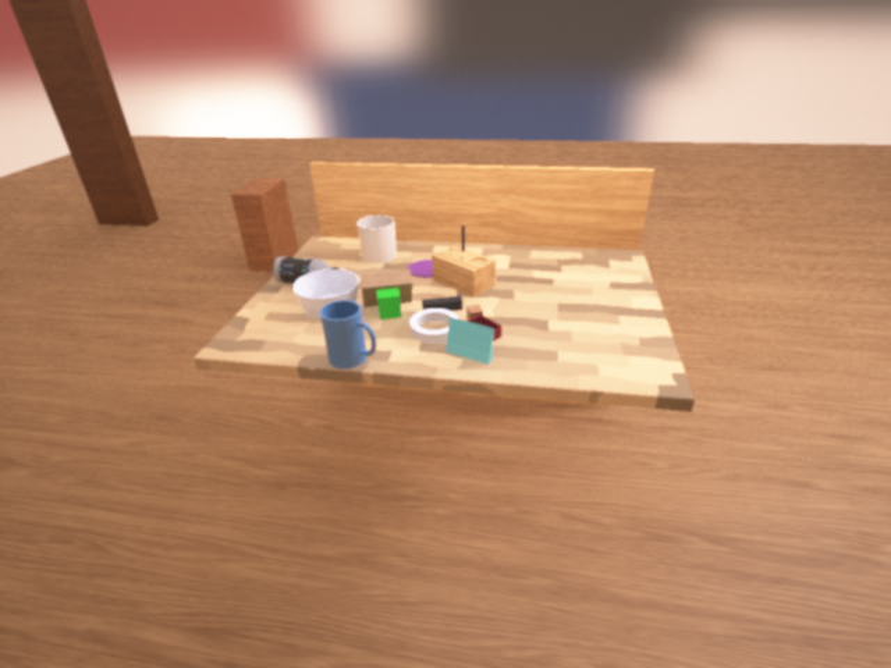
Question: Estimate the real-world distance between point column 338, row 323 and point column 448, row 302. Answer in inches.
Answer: 11.7 in

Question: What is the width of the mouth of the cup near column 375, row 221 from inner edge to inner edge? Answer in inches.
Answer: 3.7 in

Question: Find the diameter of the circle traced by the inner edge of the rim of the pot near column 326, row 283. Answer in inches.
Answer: 5.6 in

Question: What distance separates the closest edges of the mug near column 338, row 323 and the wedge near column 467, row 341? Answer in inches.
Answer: 5.6 in

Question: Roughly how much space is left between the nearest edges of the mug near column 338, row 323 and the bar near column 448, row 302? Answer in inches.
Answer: 7.0 in

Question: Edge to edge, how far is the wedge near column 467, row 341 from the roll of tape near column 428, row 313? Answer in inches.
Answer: 0.8 in

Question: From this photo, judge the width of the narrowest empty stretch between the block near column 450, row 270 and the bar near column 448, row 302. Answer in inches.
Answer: 1.8 in

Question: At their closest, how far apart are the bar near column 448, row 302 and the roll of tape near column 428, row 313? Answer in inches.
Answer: 0.8 in

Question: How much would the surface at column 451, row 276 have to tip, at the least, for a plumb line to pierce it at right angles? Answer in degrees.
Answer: 90 deg

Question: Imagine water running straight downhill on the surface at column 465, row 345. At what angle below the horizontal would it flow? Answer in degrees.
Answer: 75 deg

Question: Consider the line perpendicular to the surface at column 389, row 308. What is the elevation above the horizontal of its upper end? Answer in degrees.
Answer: 0 deg

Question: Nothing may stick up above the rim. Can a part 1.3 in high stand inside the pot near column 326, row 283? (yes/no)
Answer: Yes

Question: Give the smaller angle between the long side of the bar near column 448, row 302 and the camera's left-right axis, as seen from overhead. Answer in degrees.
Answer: 10 deg

